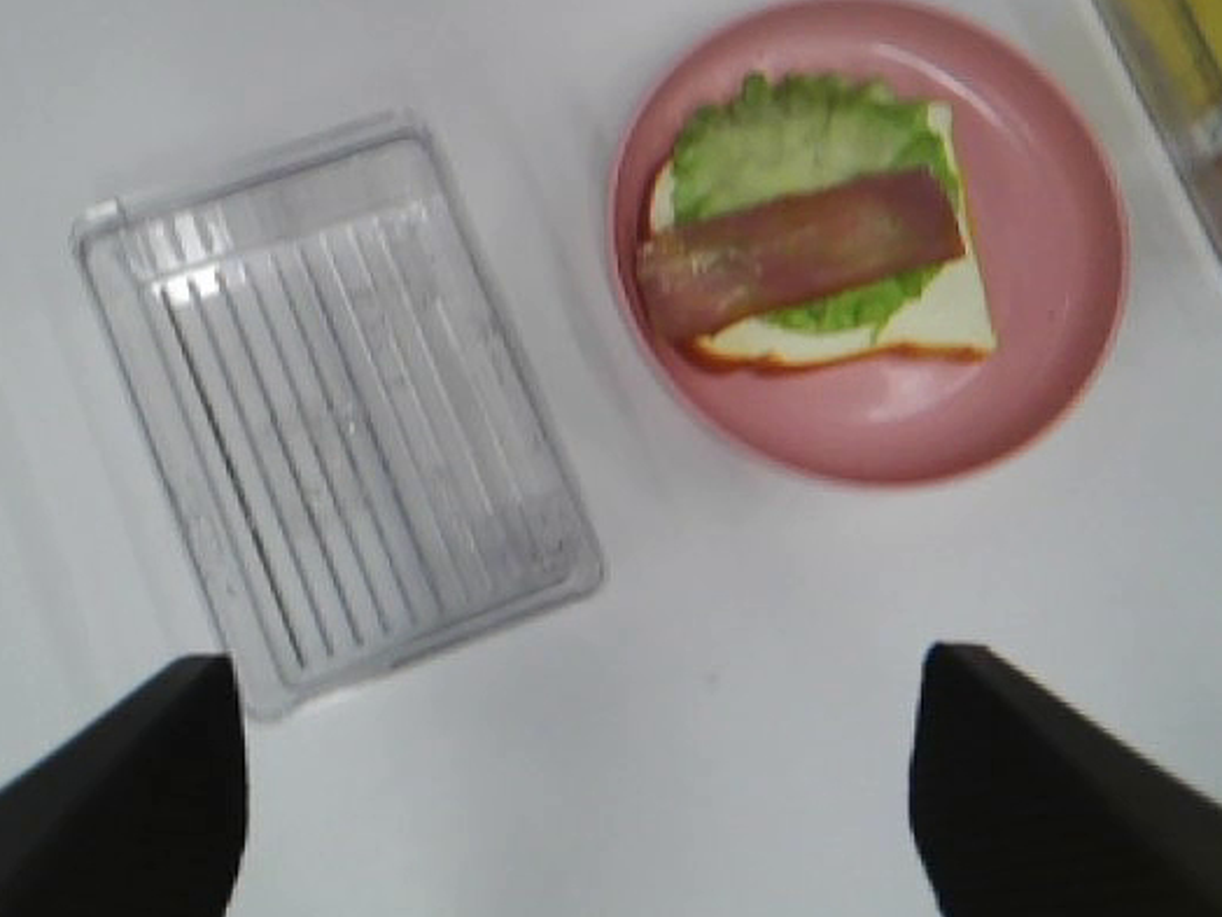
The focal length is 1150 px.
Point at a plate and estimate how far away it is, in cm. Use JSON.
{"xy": [1048, 295], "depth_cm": 47.6}
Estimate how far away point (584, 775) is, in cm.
43.7
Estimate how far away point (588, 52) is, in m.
0.489
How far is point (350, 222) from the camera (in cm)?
46.6
